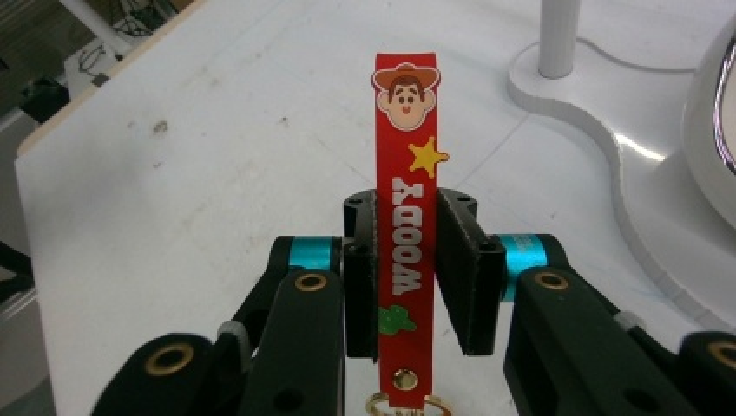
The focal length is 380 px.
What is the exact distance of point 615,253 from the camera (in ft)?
0.615

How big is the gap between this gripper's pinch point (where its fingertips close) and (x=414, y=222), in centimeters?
0.8

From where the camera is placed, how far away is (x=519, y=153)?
234mm

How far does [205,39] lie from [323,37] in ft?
0.592

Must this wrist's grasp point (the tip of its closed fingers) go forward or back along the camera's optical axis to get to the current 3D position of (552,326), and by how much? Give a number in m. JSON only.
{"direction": "back", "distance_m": 0.056}

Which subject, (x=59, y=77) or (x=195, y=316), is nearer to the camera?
(x=195, y=316)

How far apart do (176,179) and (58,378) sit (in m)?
0.170

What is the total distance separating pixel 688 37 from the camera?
23.4 cm

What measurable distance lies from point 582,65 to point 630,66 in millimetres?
26

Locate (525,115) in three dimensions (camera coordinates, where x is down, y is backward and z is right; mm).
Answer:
(-60, -246, 103)

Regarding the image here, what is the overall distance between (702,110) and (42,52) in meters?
2.833

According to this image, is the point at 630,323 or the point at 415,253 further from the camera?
the point at 415,253

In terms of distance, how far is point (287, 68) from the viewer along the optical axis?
36.2 centimetres

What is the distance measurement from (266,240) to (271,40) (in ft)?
0.799

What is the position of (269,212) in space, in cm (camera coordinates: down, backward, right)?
(0.4, -27.7, -7.2)

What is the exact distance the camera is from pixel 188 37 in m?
0.475

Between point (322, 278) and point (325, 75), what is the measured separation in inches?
11.77

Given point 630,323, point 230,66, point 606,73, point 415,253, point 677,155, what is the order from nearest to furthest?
point 630,323 < point 415,253 < point 677,155 < point 606,73 < point 230,66

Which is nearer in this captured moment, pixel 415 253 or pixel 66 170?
pixel 415 253

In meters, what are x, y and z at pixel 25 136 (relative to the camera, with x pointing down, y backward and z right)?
(-0.359, -1.877, -1.715)

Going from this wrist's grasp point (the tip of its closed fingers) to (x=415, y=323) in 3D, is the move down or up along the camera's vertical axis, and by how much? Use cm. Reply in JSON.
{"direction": "down", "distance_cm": 2.8}

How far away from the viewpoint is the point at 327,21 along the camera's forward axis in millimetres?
380

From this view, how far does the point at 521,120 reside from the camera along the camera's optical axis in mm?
245

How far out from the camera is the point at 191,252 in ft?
0.931

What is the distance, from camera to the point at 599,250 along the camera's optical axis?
19.1 cm

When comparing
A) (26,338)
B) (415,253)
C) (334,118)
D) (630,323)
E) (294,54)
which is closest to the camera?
(630,323)

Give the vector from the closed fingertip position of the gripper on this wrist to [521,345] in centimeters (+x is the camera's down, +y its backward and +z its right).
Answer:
(1.9, 4.4, 1.9)
